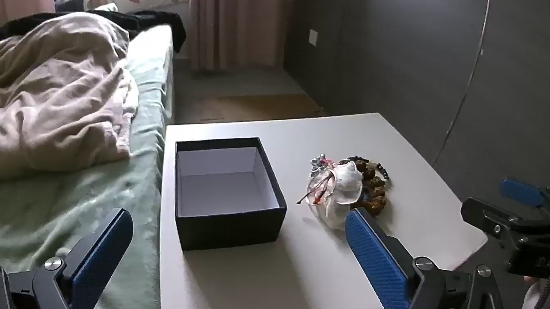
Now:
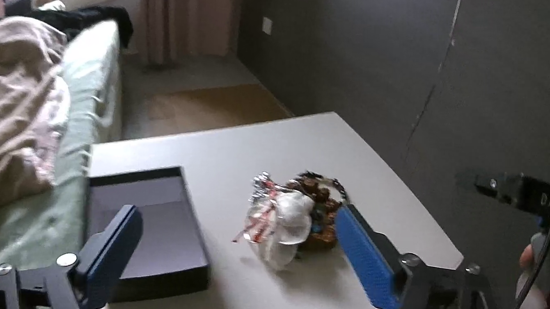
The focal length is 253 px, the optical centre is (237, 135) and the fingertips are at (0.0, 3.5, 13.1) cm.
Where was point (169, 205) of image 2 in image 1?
[241, 173]
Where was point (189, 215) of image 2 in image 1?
[266, 174]
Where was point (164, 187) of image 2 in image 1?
[241, 156]
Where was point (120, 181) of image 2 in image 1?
[204, 147]
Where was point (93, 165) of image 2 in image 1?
[167, 142]
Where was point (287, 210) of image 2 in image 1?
[343, 176]
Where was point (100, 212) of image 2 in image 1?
[179, 177]
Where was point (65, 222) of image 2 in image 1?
[142, 186]
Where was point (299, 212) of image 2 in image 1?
[353, 178]
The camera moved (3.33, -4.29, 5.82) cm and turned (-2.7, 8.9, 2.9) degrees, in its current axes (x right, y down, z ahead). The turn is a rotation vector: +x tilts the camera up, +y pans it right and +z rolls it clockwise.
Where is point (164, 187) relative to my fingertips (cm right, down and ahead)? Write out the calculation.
Match in image 1: (241, 156)
Lens distortion: too large to triangulate
Depth ≈ 23.8 cm
Right of the camera ≈ -7.1 cm
Down from the camera ≈ 5.1 cm
From the fingertips = (right, down, depth) - fingertips = (-7.1, 5.1, 23.8) - (0.0, 3.5, 13.1) = (-7.1, 1.6, 10.7) cm
Between the fingers? no
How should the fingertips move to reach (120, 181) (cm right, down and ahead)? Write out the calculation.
Match in image 1: (204, 147)
Lens distortion: too large to triangulate
Depth ≈ 23.2 cm
Right of the camera ≈ -11.8 cm
Down from the camera ≈ 4.6 cm
From the fingertips = (right, down, depth) - fingertips = (-11.8, 4.6, 23.2) - (0.0, 3.5, 13.1) = (-11.8, 1.1, 10.1) cm
Between the fingers? no
